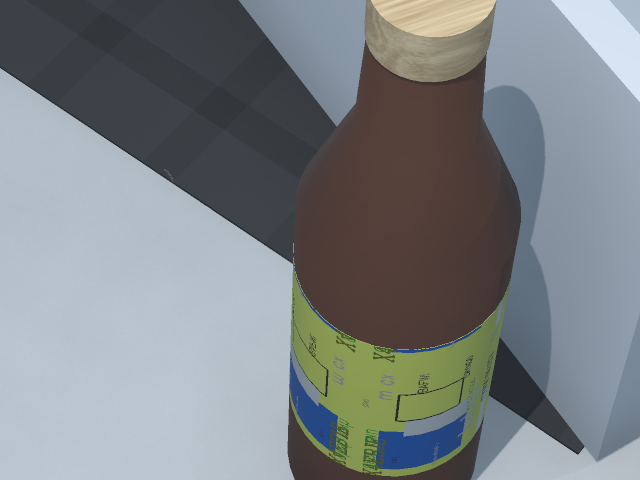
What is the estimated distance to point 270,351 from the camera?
721 millimetres

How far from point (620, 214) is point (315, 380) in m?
0.10

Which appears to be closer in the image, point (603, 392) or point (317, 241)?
point (317, 241)

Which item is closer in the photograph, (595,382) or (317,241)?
(317,241)

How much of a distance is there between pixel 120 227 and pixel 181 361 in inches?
2.20

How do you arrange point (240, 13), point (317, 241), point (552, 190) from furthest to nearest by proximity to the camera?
point (240, 13), point (552, 190), point (317, 241)

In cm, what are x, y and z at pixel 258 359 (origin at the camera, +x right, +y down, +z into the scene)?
(-2.0, 3.9, 71.9)

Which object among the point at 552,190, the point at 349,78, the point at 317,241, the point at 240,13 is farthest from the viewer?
the point at 240,13

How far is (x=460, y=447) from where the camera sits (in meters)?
0.66

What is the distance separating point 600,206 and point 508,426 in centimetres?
11.8

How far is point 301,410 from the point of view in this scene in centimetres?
65.3

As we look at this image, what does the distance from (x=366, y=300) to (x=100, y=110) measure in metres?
0.22

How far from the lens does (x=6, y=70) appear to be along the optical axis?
0.78 meters

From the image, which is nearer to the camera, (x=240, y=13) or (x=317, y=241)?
(x=317, y=241)

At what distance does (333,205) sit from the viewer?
0.56m

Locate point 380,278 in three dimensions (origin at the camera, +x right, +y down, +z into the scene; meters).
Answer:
(0.015, 0.010, 0.567)

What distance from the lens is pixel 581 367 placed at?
678 millimetres

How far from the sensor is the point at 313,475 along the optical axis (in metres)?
0.68

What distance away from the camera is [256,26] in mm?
791

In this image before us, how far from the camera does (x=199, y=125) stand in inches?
30.21

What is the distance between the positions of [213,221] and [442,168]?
0.21 metres

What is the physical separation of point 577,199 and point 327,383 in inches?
3.44

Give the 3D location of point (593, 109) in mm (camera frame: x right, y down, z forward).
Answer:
(73, -35, 591)
